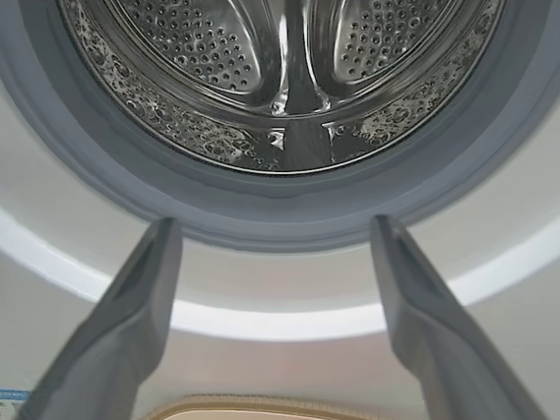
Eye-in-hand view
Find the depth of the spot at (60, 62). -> About 27.2 cm
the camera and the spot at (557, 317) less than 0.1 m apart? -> No
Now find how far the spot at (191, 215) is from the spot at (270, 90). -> About 34.4 cm
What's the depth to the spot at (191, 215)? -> About 31.7 cm
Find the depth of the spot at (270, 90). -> About 61.8 cm
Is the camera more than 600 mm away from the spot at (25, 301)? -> No
